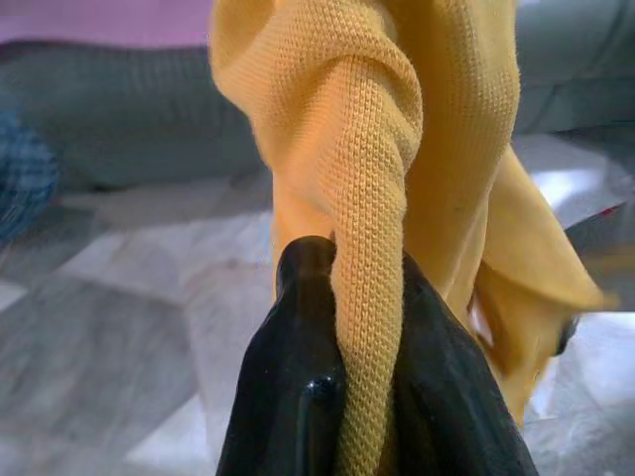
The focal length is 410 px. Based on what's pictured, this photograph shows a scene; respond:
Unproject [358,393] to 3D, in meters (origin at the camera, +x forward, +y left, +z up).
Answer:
(0.057, -0.005, -0.022)

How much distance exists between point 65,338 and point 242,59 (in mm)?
952

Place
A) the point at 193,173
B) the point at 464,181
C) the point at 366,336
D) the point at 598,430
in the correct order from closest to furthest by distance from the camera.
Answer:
the point at 366,336, the point at 464,181, the point at 598,430, the point at 193,173

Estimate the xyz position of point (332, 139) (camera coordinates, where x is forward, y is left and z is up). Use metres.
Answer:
(0.066, -0.002, 0.016)

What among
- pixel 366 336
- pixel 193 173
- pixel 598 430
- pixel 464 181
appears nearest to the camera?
pixel 366 336

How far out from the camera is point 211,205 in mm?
976

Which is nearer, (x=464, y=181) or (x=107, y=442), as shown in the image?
(x=464, y=181)

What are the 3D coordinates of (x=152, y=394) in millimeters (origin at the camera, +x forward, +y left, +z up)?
(787, 329, -311)

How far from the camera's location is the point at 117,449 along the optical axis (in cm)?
74.4

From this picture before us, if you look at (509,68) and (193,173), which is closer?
(509,68)

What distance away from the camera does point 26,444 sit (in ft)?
2.520

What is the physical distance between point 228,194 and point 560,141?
824 mm

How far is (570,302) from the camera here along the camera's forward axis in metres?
0.220

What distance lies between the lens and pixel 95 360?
82.5 cm

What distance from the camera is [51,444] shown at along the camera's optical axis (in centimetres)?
76.4

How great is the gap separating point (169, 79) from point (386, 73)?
2.320ft

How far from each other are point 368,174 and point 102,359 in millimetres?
926

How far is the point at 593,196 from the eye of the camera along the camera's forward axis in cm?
91.8

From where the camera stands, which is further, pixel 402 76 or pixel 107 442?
pixel 107 442

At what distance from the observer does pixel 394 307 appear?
2.35 inches

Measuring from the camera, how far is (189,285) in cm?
88.4

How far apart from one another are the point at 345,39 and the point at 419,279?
0.041 meters
